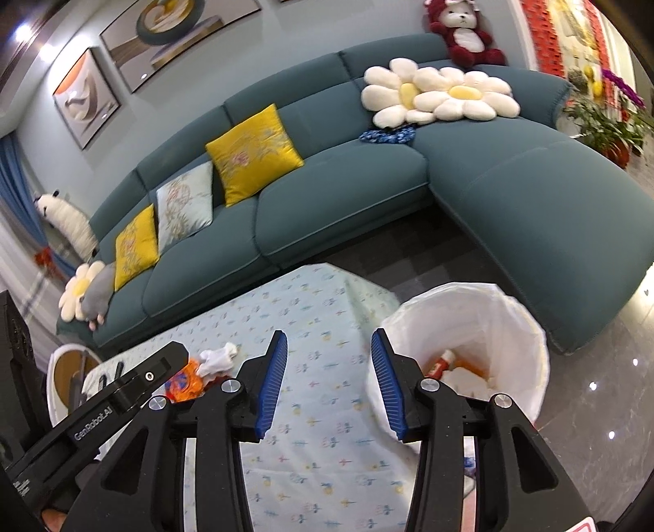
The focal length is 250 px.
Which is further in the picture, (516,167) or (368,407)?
(516,167)

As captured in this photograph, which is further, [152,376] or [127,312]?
[127,312]

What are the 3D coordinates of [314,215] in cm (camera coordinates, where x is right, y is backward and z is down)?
(-4.8, -87.7, -21.1)

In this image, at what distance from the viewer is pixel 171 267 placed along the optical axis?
103.5 cm

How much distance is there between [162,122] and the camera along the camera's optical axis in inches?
44.05

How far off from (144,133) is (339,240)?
1468mm

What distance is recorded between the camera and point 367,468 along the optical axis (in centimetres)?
25.9

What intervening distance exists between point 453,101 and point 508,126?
30.8 centimetres

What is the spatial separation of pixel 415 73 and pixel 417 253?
0.987 metres

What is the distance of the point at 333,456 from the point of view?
0.944 feet

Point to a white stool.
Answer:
(66,368)

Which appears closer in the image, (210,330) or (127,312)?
(210,330)

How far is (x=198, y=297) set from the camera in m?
0.987

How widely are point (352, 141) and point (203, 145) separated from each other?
84.6 cm

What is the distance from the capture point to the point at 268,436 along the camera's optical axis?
1.116 feet

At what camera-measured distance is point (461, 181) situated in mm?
655

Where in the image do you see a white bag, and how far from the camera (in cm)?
[527,327], 27.5 cm

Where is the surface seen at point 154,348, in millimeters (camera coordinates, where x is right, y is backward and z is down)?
(-520, -603, 220)

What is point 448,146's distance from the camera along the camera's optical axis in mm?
767

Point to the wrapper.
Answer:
(184,379)
